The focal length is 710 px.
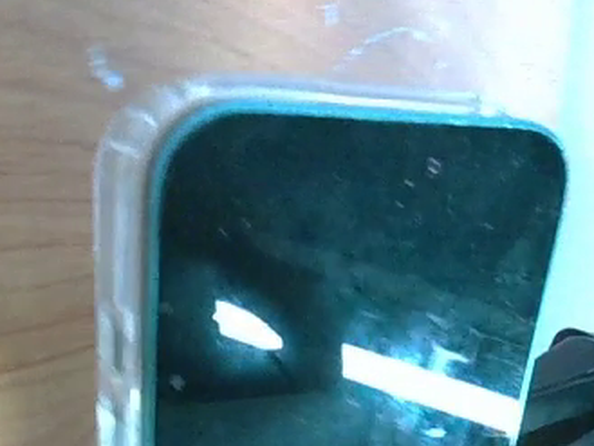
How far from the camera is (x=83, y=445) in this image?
0.144 meters

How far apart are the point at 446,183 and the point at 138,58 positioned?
75mm

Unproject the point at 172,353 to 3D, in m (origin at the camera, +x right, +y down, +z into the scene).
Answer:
(-0.016, 0.017, 0.092)

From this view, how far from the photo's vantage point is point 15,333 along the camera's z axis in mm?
126

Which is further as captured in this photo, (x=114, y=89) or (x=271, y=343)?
(x=114, y=89)

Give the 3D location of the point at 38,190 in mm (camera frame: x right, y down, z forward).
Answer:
(-47, -6, 129)

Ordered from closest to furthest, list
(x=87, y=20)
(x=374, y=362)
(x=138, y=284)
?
(x=138, y=284) < (x=374, y=362) < (x=87, y=20)

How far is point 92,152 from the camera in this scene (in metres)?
0.141

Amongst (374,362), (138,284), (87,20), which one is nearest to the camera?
(138,284)

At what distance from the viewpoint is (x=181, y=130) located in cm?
8.5

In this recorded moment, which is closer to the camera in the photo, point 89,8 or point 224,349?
point 224,349

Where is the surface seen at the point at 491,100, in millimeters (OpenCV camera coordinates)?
(120, -74, 446)

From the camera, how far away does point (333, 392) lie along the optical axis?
10.7 centimetres

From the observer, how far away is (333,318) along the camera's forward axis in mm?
104

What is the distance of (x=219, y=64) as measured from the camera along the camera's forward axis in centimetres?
17.8

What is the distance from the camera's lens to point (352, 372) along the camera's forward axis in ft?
0.355

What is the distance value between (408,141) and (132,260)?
42 millimetres

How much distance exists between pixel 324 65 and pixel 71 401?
136mm

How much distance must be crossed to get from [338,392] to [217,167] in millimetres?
42

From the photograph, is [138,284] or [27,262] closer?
[138,284]

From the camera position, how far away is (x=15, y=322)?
12.6cm

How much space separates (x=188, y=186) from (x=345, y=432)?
0.163 ft

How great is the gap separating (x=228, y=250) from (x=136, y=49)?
0.074 metres
